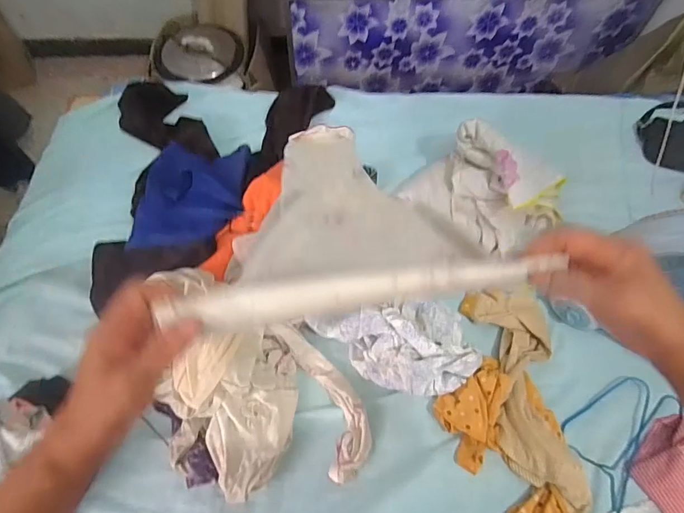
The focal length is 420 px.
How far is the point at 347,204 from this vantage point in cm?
50.2

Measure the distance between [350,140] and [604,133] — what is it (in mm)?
847

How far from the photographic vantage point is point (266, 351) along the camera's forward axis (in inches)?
31.97

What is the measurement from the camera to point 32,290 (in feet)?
2.923

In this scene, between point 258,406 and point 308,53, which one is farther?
point 308,53

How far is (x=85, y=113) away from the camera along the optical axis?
3.635 ft

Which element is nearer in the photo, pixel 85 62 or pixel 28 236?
pixel 28 236

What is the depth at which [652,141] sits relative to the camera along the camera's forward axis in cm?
111.3

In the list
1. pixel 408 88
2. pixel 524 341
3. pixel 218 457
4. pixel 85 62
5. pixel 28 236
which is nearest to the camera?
pixel 218 457

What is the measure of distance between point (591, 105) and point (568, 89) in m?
0.345

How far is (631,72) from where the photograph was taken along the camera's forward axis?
1275mm

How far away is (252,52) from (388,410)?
159.5cm

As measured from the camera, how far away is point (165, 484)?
72.5cm

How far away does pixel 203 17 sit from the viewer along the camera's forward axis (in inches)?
73.23

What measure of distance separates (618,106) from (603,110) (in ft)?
0.127

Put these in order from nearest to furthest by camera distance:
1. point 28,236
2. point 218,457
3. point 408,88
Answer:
point 218,457, point 28,236, point 408,88

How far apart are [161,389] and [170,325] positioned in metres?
0.528

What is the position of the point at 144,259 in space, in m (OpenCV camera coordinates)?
(-0.396, 0.006, 0.845)

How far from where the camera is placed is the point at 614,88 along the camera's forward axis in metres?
1.323

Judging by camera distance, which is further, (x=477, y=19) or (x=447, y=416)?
(x=477, y=19)

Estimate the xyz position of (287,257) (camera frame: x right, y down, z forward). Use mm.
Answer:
(-52, 1, 404)

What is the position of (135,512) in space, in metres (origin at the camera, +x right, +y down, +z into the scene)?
(-0.346, 0.429, 0.706)

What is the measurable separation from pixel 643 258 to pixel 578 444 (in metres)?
0.679
